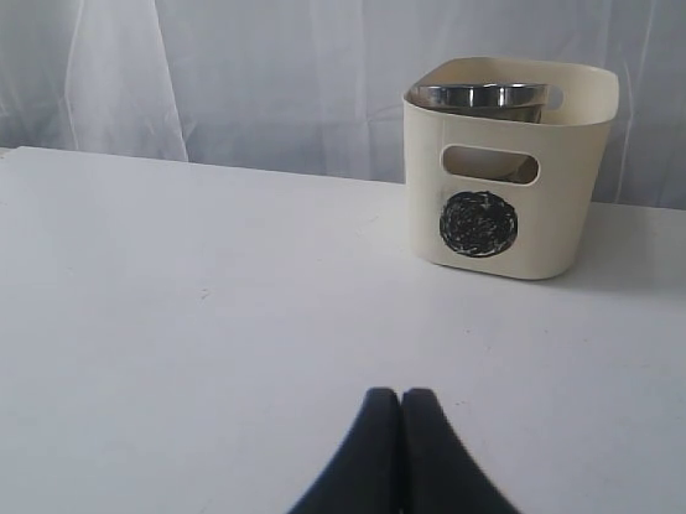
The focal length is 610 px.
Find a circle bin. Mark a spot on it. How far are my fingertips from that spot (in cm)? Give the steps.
Where the fingertips would meet: pixel (399, 432), depth ~ 12.0 cm
Circle bin: pixel (481, 219), depth ~ 56.8 cm
Ahead = object depth - fingertip depth = 56.8 - 12.0 = 44.8 cm
Right of the fingertips ~ 8.2 cm
Down from the fingertips ~ -7.9 cm
Straight-line distance = sqrt(ahead**2 + right**2 + down**2) = sqrt(44.8**2 + 8.2**2 + (-7.9)**2) = 46.2 cm
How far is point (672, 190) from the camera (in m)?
0.794
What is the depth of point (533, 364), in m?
0.472
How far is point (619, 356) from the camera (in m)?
0.486
